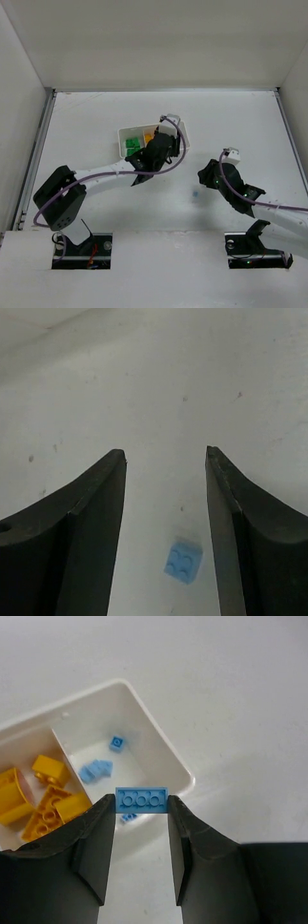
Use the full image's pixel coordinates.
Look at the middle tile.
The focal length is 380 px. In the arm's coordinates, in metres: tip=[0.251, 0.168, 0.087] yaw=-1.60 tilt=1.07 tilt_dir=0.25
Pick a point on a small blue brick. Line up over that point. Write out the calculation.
Small blue brick: pixel (183, 560)
Where the gripper would land: (224, 456)
Gap right in the image ~ -0.023 m
Gap up in the image ~ -0.057 m
Image right, in the arm's axes = (cos(yaw), sin(yaw)) = (cos(-1.60), sin(-1.60)) = (-0.029, -1.000)
Image up, in the arm's axes = (-sin(yaw), cos(yaw)) = (1.000, -0.029)
Move = gap right * image right + gap up * image up = -0.023 * (-0.029, -1.000) + (-0.057) * (1.000, -0.029) = (-0.056, 0.025) m
Target = tip + move = (0.251, 0.168) + (-0.056, 0.025) = (0.195, 0.193) m
Distance to move = sqrt((-0.056)**2 + 0.025**2) = 0.061 m
Lined up before the move (within 0.02 m)? 0.061 >= 0.02, so no
